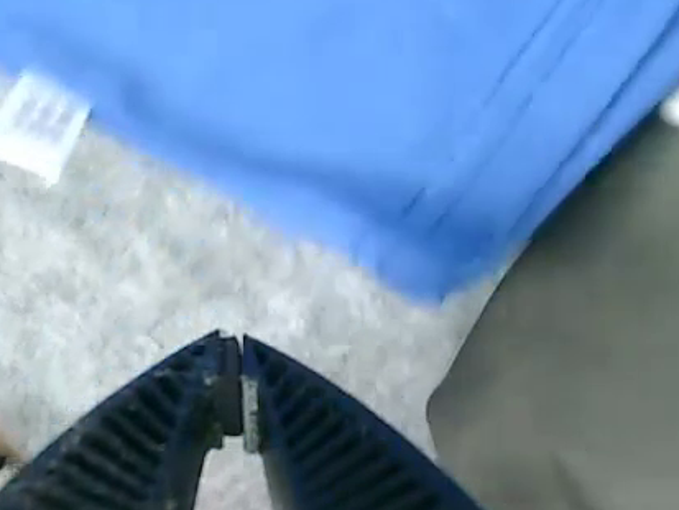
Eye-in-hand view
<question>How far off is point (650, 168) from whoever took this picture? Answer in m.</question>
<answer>0.146 m.</answer>
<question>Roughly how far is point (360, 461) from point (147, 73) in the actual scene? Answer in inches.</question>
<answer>3.8 in.</answer>
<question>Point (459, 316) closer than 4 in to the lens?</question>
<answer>Nope.</answer>
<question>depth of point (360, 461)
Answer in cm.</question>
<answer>10.2 cm.</answer>
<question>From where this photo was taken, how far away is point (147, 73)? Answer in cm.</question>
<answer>15.7 cm.</answer>
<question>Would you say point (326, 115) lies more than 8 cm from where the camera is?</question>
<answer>Yep.</answer>
